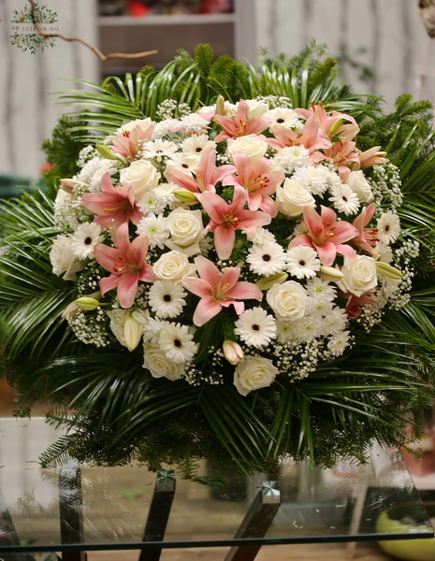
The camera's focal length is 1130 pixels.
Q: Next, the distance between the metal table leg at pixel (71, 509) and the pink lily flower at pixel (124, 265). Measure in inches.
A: 16.7 in
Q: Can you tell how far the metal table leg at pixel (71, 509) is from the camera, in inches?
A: 73.6 in
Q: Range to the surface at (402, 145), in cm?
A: 228.3 cm
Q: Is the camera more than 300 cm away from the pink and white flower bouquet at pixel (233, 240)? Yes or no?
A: no
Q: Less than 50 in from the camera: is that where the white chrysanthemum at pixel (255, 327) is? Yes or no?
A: no
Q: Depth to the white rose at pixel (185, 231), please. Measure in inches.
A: 75.3 in
